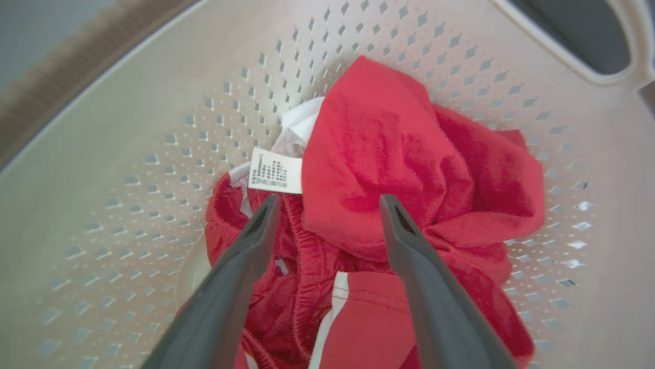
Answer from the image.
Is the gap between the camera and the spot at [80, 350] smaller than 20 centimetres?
yes

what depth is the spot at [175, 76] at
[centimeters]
11 centimetres

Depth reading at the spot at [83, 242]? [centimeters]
11 centimetres

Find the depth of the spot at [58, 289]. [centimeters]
11 centimetres

